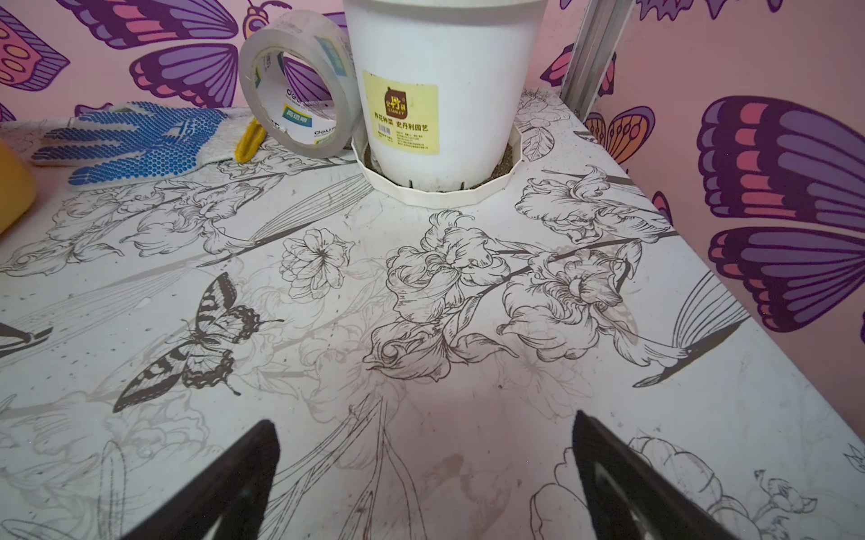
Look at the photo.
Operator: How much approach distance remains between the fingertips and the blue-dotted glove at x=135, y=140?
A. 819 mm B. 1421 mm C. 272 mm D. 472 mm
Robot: C. 272 mm
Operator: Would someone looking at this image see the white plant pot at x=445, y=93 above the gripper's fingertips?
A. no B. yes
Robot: B. yes
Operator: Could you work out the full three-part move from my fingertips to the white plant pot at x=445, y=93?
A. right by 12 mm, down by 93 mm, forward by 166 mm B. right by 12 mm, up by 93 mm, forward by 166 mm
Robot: B. right by 12 mm, up by 93 mm, forward by 166 mm
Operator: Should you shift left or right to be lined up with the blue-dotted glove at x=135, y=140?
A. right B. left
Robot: B. left
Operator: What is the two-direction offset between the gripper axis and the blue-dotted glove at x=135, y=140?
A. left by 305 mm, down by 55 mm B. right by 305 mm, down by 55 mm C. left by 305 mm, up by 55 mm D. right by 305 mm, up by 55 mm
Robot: C. left by 305 mm, up by 55 mm
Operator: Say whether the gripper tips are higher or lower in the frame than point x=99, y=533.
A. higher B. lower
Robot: A. higher
